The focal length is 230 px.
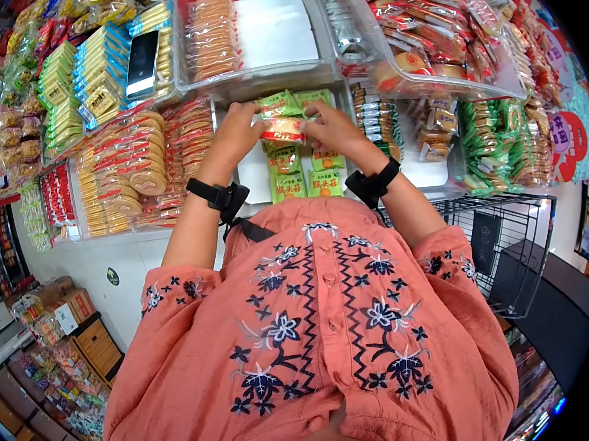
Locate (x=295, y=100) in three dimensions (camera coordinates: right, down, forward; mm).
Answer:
(8, -280, 475)

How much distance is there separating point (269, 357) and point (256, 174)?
0.454m

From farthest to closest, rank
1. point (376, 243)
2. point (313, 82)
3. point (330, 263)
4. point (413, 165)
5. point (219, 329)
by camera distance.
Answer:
point (413, 165) > point (313, 82) > point (376, 243) > point (330, 263) > point (219, 329)

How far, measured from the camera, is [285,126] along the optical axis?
0.413 m

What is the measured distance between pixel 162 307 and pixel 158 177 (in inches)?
10.98

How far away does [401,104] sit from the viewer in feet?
1.594

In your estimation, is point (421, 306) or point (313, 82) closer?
point (421, 306)

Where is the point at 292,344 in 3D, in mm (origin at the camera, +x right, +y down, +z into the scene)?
(1, 92, 150)

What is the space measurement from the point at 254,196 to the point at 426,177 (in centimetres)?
45.7

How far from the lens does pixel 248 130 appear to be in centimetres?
34.7

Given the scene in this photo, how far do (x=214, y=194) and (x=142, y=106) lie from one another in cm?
25.4

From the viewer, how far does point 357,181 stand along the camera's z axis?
0.385 metres

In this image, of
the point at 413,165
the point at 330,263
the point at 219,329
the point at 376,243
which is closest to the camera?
the point at 219,329

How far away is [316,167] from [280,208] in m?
0.190

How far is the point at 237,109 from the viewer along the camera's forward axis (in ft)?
1.197

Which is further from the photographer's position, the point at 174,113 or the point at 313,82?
the point at 313,82

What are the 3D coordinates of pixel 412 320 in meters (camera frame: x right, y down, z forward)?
(0.096, 0.079, 0.150)

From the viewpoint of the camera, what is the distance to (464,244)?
0.273 m

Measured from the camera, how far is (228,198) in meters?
0.357

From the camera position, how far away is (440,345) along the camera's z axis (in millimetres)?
130

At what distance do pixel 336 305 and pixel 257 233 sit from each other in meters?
0.202

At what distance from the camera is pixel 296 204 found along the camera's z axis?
36.1 centimetres
